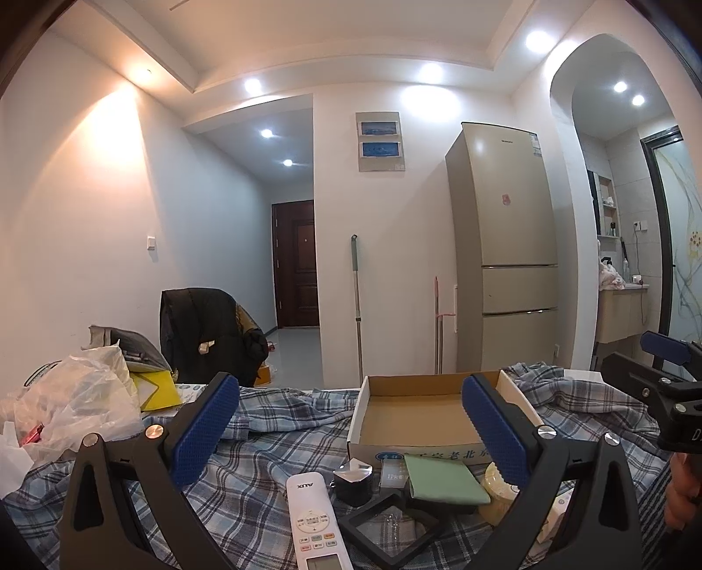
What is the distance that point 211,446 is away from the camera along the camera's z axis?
74 mm

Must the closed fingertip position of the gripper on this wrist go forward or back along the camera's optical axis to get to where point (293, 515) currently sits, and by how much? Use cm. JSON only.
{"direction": "forward", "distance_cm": 4.8}

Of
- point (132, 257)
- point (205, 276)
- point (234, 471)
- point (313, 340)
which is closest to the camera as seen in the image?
point (234, 471)

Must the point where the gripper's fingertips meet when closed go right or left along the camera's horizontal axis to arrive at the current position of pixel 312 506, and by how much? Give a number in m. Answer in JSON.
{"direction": "left", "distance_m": 0.035}

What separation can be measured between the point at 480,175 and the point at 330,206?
98.6 cm

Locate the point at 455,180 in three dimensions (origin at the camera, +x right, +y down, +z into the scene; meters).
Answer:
(0.666, -0.736, 1.520)

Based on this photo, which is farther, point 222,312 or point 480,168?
point 222,312

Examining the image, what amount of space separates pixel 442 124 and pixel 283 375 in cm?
255.7

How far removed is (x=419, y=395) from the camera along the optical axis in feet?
1.41

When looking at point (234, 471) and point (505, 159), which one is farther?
point (505, 159)

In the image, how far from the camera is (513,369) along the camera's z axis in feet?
1.58

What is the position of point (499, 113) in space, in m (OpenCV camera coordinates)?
(1.215, -1.492, 1.578)

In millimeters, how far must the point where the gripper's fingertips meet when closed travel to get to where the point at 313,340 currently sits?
3599

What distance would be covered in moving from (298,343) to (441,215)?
2538 mm

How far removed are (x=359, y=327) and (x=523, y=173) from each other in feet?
4.62

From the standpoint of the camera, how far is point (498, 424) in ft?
0.24

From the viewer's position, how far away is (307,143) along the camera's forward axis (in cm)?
270.0

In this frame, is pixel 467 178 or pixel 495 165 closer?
pixel 495 165

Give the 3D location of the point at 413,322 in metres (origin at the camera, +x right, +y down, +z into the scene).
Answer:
(0.420, 0.172, 1.760)

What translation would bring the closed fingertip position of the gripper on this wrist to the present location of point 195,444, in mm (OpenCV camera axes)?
(-49, 12, -65)

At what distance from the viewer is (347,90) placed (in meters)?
1.65

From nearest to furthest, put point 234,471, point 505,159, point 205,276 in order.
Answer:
point 234,471
point 505,159
point 205,276

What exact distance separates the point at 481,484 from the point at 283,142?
323.6cm

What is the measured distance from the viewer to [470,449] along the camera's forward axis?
24.2 cm

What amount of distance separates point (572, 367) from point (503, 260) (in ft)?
3.18

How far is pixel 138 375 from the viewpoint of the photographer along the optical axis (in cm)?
40.9

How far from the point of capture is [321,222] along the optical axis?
69.46 inches
